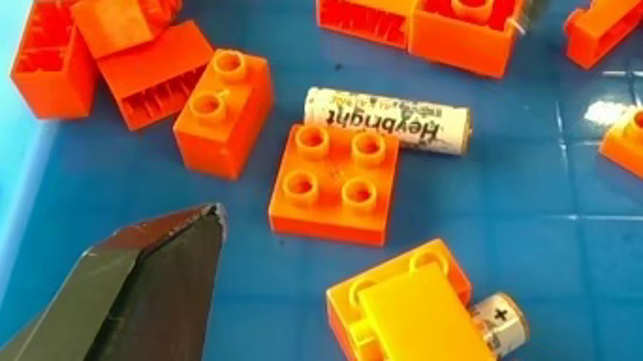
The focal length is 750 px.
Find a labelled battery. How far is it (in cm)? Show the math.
Position in the image: (423, 126)
Edge pixels: (306, 109), (471, 133)
Span in the image = sqrt((471 - 306)**2 + (133 - 109)**2) = 167 px
Real span ~ 4.7 cm
Depth = focal length * real span / span in the image = 750 * 4.7 / 167 = 21.1 cm
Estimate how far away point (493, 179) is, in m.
0.213
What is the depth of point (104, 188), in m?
0.203
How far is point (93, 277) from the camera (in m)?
0.073
